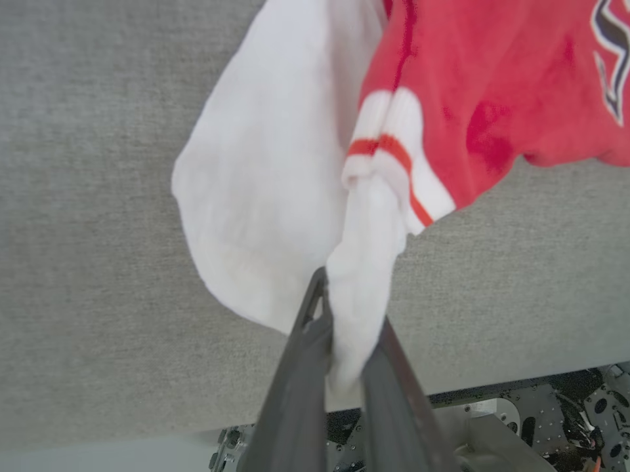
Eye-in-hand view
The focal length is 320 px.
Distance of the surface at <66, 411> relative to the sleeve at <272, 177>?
0.139 metres
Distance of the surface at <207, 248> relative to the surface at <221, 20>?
0.076 metres
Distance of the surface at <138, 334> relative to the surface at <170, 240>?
0.043 metres
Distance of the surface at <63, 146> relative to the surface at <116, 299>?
0.057 metres
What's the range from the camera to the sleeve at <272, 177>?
0.112 metres
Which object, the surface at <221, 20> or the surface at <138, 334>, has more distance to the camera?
the surface at <138, 334>
